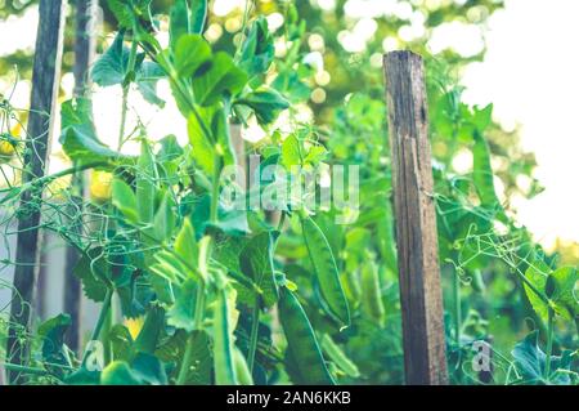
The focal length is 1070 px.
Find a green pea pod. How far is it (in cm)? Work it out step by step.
Location: (326, 269)
Opposite edges: (306, 217), (346, 325)
Span in the image = √((346 - 306)² + (325 - 217)²) = 115 px
Actual span ≈ 9.1 cm
Distance from the camera = focal length · actual span / span in the image = 1070 · 9.1 / 115 = 84.7 cm
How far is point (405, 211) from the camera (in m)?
0.763
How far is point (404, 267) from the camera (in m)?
0.752
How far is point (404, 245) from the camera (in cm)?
75.5
